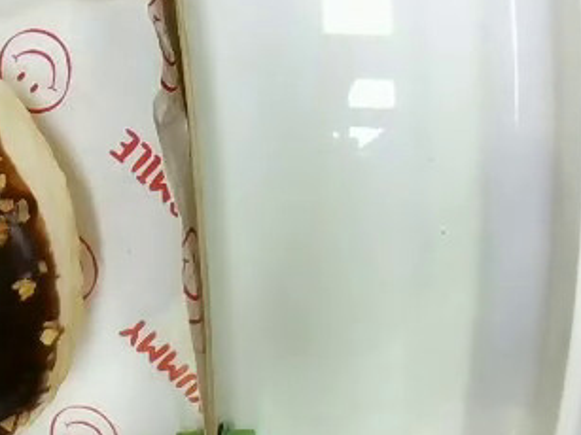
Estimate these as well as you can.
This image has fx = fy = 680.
Q1. Find the distance between the spot at pixel column 262, row 271 and the camera. [millimeters]
A1. 145 millimeters

Q2. Camera distance of the spot at pixel column 63, row 210, in millimeters?
A2. 134 millimeters

Q3. From where this photo was taken, how far away is the spot at pixel column 211, row 286, in millimeters?
A3. 146 millimeters

Q4. How far into the scene is the spot at pixel column 402, row 371, counting from the camera, in millimeters?
A4. 149 millimeters

